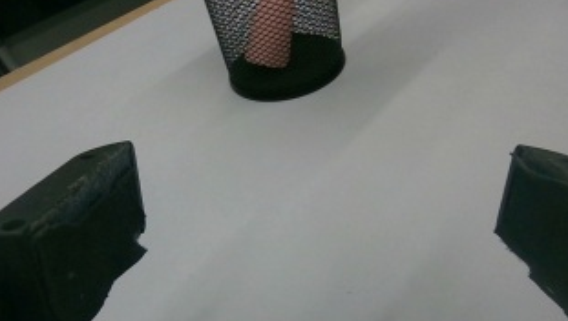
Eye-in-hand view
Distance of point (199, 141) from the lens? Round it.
24 cm
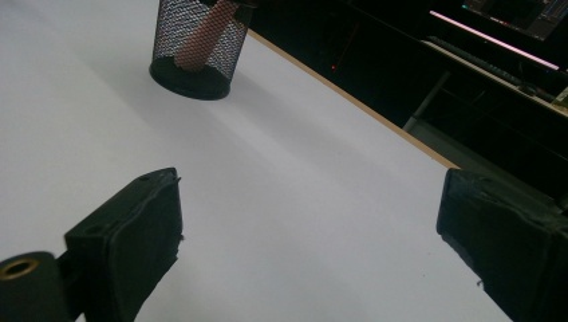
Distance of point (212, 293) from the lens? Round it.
15 cm
